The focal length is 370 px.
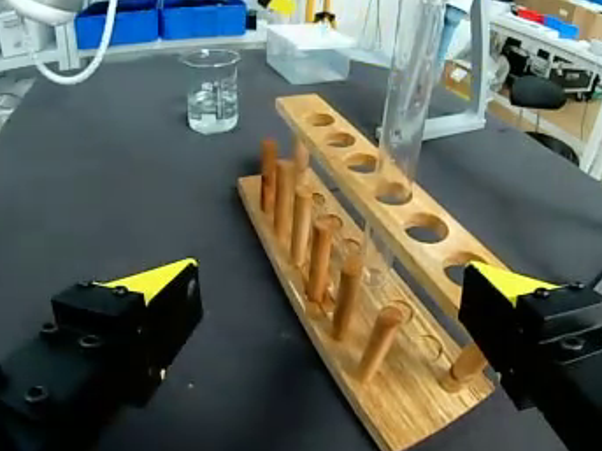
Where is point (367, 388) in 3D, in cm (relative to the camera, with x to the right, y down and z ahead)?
(3.2, 8.7, 17.9)

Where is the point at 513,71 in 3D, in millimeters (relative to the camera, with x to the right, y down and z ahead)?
(1865, -1271, 2642)

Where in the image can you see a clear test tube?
[409, 76]

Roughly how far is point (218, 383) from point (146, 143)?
28.6 centimetres

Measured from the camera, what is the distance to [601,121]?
4.236 ft

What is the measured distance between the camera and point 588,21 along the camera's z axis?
2082mm

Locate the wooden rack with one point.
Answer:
(371, 271)

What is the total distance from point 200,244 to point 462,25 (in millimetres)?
3210

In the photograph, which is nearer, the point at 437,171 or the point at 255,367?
the point at 255,367

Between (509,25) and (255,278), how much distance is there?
76.83 inches

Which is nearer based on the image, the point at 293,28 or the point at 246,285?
the point at 246,285

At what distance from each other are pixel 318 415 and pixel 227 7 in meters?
1.703

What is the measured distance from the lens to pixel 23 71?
1532 millimetres

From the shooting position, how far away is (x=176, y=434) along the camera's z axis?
0.167m

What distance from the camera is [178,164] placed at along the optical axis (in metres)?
0.354

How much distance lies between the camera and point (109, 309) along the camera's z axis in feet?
0.243

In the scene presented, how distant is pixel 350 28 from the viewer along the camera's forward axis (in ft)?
7.717

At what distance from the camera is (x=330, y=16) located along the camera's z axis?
1804 mm

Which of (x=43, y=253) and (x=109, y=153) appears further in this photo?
(x=109, y=153)
